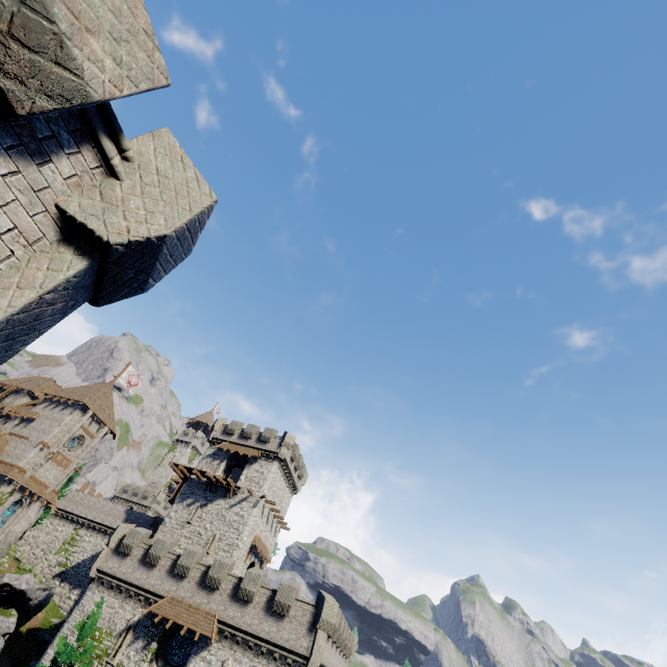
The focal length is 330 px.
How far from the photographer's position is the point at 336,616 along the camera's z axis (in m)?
24.6

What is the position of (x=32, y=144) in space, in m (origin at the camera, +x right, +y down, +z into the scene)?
(-2.85, -1.79, 3.16)

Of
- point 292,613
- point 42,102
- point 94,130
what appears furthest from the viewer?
point 292,613

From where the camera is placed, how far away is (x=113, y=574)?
28047mm

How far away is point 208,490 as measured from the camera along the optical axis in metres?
38.7

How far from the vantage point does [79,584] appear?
131ft

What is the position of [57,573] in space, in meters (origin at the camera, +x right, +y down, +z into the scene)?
(-33.79, 29.44, 40.88)

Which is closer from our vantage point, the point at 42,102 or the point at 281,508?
the point at 42,102

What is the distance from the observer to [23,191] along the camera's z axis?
10.3 ft

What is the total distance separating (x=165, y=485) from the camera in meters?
72.4

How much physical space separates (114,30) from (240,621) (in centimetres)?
3293

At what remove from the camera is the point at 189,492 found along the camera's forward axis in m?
38.8

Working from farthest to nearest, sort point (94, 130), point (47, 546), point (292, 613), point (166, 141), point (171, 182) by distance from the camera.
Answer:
point (47, 546)
point (292, 613)
point (166, 141)
point (171, 182)
point (94, 130)

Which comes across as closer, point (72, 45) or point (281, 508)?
point (72, 45)

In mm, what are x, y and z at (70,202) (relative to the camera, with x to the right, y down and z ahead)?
(-2739, -1361, 3471)

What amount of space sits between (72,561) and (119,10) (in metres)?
58.6

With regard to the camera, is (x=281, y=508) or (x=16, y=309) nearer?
(x=16, y=309)

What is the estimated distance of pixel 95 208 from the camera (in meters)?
3.61

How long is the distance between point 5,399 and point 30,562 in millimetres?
20706

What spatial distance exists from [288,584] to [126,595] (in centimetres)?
1359

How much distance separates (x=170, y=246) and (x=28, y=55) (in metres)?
2.03

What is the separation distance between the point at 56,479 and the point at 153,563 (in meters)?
18.4

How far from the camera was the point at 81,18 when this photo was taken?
2969 mm
